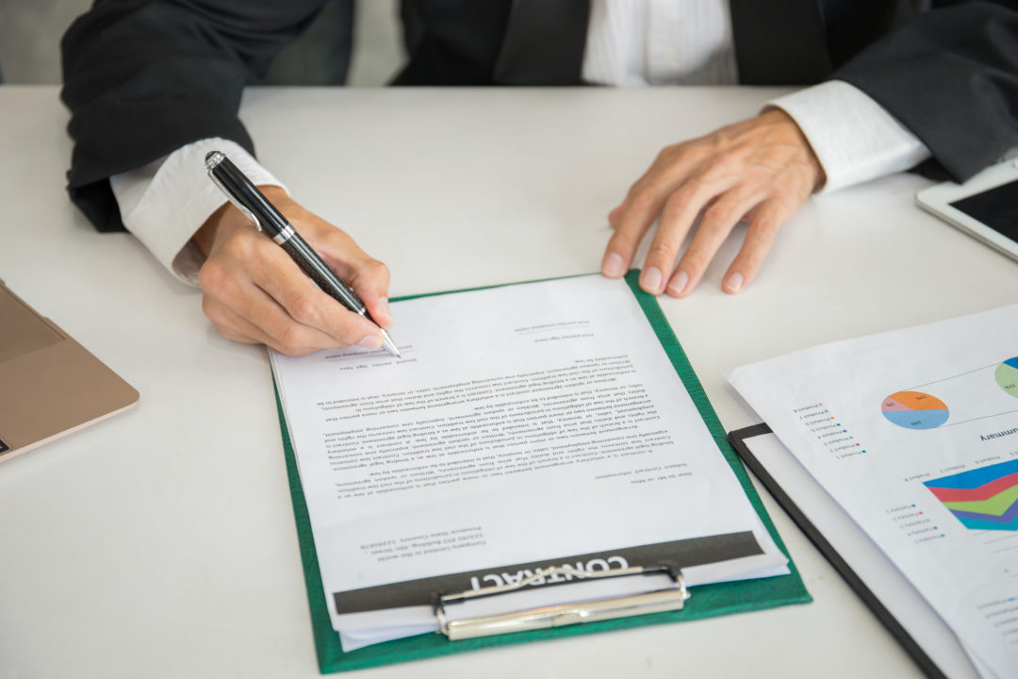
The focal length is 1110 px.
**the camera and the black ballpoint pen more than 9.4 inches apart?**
yes

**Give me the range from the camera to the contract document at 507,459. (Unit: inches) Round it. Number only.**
21

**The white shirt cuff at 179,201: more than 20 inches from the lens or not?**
yes

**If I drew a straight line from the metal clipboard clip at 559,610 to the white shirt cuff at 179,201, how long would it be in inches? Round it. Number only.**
13

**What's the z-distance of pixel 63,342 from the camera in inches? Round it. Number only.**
23

